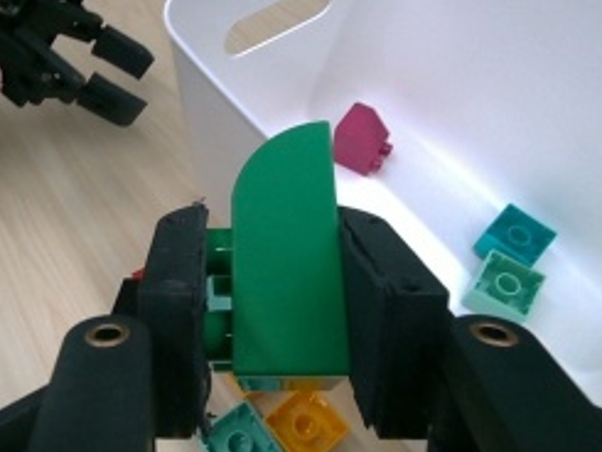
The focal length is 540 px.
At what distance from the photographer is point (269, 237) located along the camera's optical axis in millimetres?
97

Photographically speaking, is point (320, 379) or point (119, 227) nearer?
point (320, 379)

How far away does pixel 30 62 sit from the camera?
277 millimetres

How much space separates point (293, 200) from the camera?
0.101m

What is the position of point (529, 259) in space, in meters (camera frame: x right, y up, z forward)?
(0.132, -0.019, 0.337)

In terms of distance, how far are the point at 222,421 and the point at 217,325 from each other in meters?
0.195

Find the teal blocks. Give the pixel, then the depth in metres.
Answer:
[514,249], 0.337 metres

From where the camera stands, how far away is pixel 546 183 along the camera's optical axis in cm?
34.8

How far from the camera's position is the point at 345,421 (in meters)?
0.294

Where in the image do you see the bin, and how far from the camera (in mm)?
(563, 67), 302 mm

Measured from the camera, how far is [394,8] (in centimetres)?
35.2

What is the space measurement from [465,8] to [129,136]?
0.789ft

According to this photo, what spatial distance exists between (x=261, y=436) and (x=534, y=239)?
200 millimetres

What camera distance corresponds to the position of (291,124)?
0.392 meters

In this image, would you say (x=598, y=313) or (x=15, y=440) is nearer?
(x=15, y=440)

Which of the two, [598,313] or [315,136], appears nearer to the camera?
[315,136]

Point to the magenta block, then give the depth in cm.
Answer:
(362, 138), 36.1 cm

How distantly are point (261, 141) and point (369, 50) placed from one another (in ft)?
0.671

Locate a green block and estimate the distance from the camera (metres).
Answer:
[286,254], 0.096 metres

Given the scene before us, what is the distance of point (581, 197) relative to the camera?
1.097 ft

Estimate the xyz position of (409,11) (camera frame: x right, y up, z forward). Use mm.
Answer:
(67, 137, 349)
